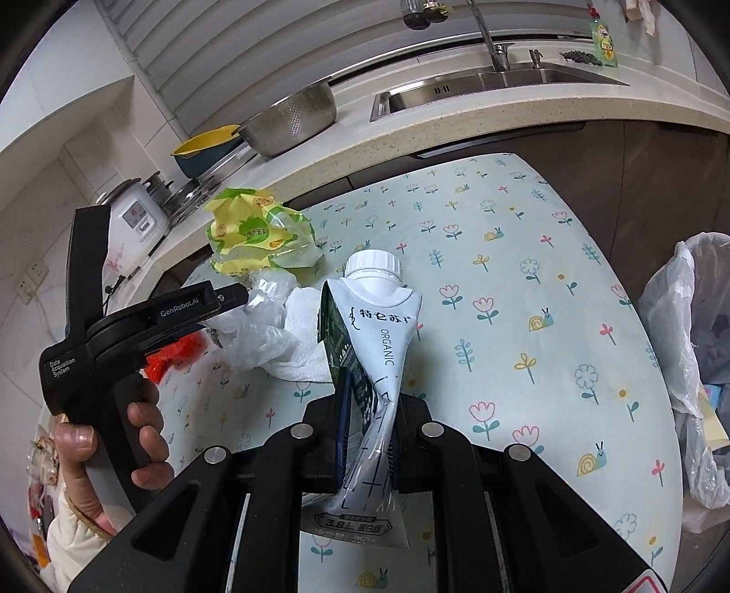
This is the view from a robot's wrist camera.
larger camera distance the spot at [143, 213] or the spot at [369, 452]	spot at [143, 213]
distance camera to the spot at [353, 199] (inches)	15.2
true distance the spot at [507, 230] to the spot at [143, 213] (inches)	32.3
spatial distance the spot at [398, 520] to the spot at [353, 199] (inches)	15.2
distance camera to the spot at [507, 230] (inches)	8.9
